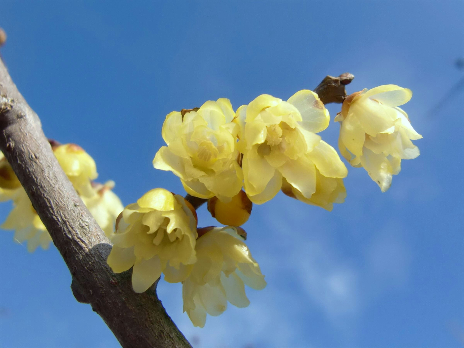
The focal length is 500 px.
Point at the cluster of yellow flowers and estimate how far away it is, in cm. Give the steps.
Position in the image: (247, 180)
Endpoints: (114, 270), (407, 89)
Span in the image = sqrt((407 - 114)**2 + (270 - 89)**2) = 344 px
Physical span ~ 7.8 cm
Depth = focal length * physical span / span in the image = 500 * 7.8 / 344 = 11.3 cm
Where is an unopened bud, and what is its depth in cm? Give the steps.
Position in the image: (231, 209)
Endpoints: (208, 209), (251, 208)
Span in the image = sqrt((251 - 208)**2 + (209 - 208)**2) = 43 px
Physical span ~ 1.0 cm
Depth = focal length * physical span / span in the image = 500 * 1.0 / 43 = 11.6 cm
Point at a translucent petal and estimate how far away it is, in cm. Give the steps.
Position in the image: (389, 95)
Endpoints: (364, 93), (412, 96)
Span in the image = sqrt((412 - 364)**2 + (96 - 93)**2) = 48 px
Physical span ~ 1.2 cm
Depth = focal length * physical span / span in the image = 500 * 1.2 / 48 = 12.5 cm
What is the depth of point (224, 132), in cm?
10.9
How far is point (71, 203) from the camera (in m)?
0.131
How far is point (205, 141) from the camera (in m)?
0.114
